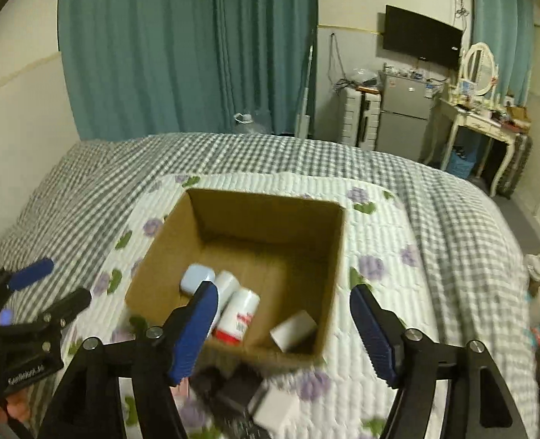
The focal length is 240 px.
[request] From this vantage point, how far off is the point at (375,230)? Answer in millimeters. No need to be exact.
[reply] 383 millimeters
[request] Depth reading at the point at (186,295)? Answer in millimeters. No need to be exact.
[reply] 330 millimeters
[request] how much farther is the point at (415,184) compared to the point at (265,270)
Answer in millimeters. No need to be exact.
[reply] 102 millimeters
